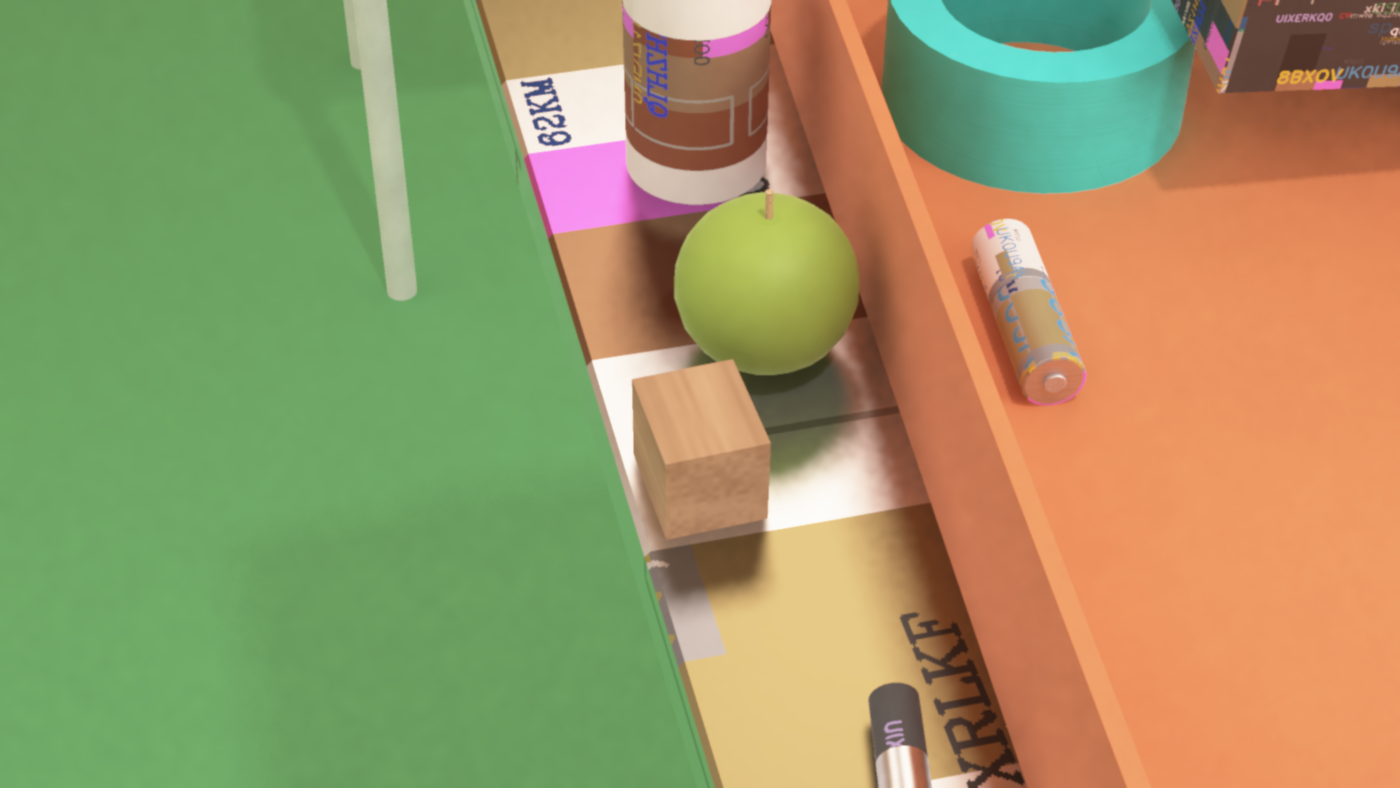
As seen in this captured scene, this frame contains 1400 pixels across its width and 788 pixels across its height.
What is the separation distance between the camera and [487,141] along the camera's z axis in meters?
2.335

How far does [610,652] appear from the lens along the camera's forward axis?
184.1 cm

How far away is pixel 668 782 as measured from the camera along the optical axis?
1.747 m

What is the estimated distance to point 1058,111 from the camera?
0.788m

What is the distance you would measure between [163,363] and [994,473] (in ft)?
5.159

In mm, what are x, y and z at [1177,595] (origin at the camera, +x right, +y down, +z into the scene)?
(140, 59, 674)

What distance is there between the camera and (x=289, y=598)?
1882 millimetres

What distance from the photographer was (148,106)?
2376 mm

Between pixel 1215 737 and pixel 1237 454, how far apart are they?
0.375 ft

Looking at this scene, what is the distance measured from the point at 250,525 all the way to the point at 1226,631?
1.385 metres

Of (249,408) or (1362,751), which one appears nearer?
(1362,751)

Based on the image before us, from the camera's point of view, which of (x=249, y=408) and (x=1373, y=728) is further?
(x=249, y=408)

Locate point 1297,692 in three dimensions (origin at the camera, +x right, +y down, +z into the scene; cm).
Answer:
(16.9, 8.4, 64.8)

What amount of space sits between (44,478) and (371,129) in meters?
0.415

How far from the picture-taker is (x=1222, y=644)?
66.0 centimetres

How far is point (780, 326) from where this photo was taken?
71.3 cm

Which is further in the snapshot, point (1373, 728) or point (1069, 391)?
point (1069, 391)
